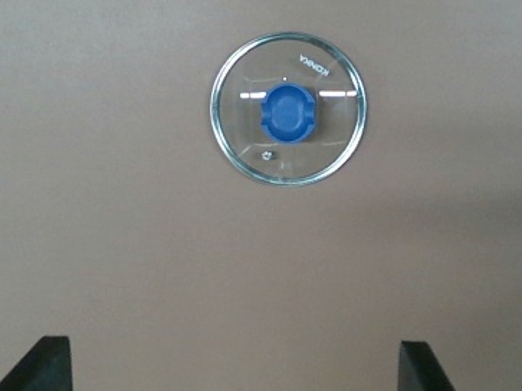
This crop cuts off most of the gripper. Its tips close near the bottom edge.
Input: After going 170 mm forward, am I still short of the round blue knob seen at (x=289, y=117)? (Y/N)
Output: Y
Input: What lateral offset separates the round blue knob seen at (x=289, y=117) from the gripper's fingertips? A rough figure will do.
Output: It comes to 3 cm right.
